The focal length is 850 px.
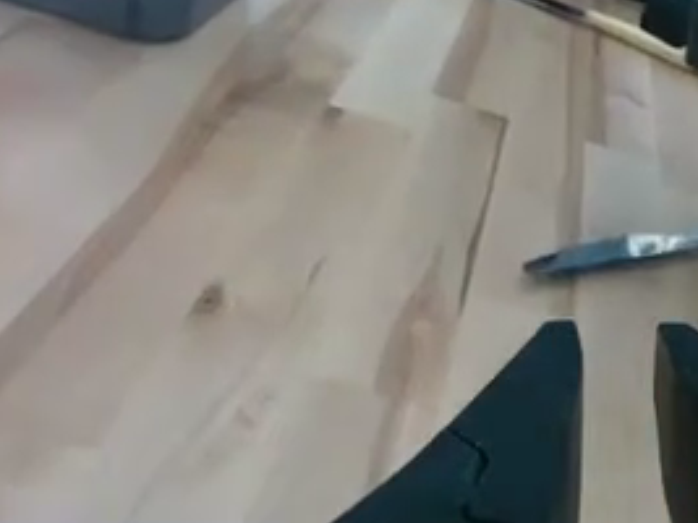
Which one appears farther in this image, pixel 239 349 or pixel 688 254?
pixel 688 254

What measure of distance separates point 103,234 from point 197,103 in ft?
0.34

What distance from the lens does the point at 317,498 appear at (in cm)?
24.9

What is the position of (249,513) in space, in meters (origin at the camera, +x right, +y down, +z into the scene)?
(-0.025, 0.067, 0.243)

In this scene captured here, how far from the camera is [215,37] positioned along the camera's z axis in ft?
1.51

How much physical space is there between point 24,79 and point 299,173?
124 mm

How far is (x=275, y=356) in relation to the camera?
0.950ft

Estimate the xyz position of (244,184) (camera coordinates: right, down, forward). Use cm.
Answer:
(-4.0, -3.2, 36.3)

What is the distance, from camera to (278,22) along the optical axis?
0.49 m

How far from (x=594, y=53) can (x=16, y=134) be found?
14.21 inches

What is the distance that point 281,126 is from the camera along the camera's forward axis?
403mm

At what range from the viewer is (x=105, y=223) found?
0.33m

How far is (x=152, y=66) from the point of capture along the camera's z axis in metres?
0.42

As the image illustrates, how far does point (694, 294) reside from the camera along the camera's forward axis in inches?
13.94

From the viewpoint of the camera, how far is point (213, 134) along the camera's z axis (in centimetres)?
38.7

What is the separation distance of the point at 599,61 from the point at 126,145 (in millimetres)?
319

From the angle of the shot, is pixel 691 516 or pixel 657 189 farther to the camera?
pixel 657 189

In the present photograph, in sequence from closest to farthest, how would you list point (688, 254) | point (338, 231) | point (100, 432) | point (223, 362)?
point (100, 432)
point (223, 362)
point (338, 231)
point (688, 254)

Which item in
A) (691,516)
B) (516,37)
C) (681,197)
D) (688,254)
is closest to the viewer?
(691,516)

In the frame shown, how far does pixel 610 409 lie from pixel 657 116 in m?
0.26

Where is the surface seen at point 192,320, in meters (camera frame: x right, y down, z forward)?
(-0.049, 0.019, 0.297)

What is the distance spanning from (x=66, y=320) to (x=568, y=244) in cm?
20.0

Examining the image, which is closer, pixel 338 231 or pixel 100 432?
pixel 100 432
